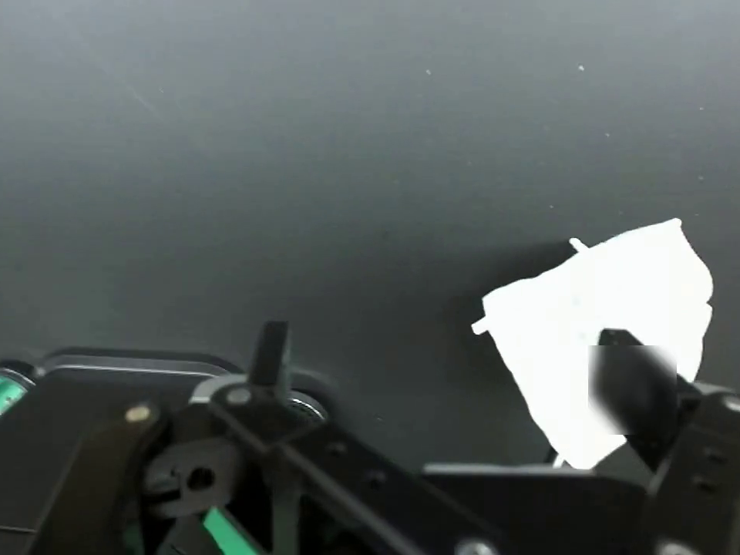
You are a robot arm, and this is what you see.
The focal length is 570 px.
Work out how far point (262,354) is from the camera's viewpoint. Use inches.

~5.3 in.

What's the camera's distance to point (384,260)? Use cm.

~54.7 cm.

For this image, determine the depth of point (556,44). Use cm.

~46.6 cm.

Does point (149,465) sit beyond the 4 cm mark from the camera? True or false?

True.

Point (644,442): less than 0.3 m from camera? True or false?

True.

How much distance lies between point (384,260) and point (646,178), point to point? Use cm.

~23.7 cm.

